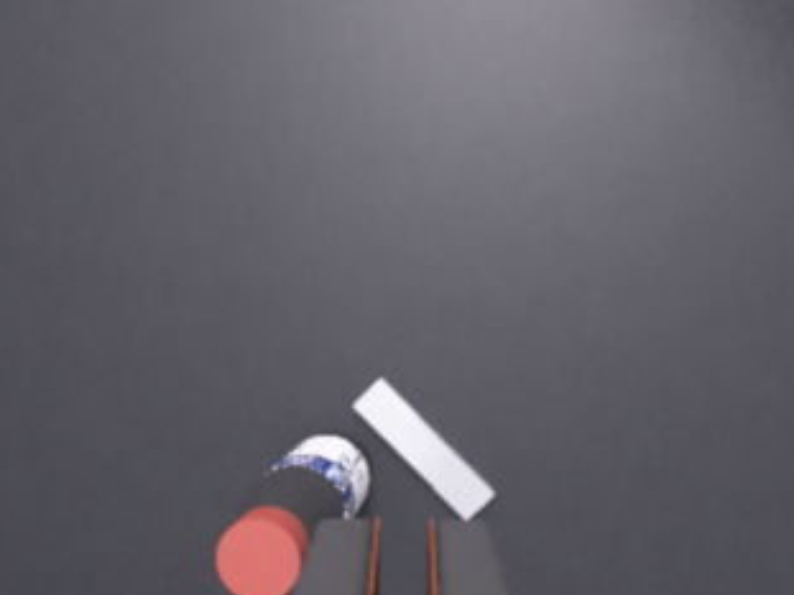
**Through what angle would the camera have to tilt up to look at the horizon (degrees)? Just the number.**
83

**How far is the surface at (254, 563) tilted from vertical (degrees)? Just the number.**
90

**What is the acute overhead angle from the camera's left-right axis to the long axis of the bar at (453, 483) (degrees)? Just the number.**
45

